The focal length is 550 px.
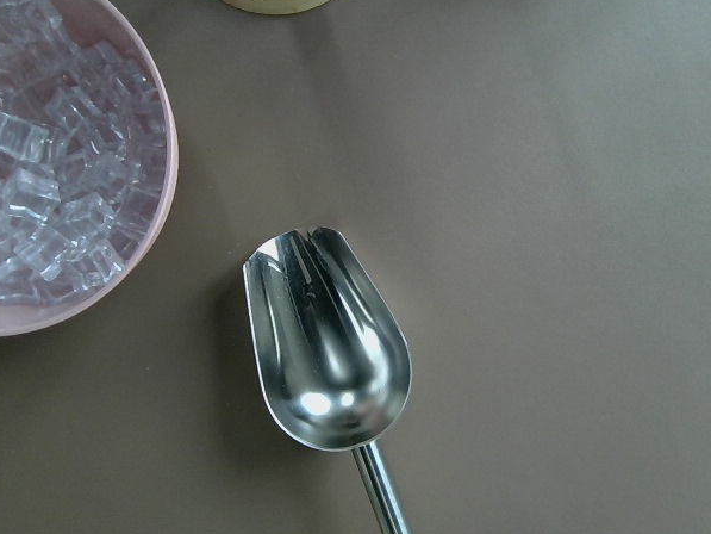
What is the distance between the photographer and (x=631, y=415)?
406 millimetres

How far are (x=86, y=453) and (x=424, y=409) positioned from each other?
0.796ft

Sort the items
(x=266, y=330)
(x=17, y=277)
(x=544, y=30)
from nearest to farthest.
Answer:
(x=17, y=277) → (x=266, y=330) → (x=544, y=30)

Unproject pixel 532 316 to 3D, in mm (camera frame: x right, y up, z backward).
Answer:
(128, -36, -399)

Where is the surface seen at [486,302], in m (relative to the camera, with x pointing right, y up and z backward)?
(0.094, -0.025, -0.398)

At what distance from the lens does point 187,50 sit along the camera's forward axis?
381 mm

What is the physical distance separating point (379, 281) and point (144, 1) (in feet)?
0.832

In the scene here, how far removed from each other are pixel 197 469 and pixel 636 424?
32.1cm

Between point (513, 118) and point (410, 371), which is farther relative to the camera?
point (513, 118)

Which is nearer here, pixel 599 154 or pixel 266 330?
pixel 266 330

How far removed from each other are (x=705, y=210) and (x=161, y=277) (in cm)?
39.5

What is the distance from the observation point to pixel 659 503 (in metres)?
0.409

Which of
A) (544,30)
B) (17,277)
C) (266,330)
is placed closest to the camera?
(17,277)

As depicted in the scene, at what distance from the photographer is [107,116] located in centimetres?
33.3

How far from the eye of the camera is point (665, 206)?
40.1 centimetres

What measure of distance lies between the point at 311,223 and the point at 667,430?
0.303m

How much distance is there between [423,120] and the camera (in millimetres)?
390

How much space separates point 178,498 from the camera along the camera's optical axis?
0.392 meters

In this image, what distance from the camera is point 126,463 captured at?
1.278 feet

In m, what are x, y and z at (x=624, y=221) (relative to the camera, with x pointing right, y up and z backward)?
(0.194, 0.033, -0.400)

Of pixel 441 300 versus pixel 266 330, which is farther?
pixel 441 300

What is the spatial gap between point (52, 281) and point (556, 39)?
36.7cm

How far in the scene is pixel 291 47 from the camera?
38.4cm
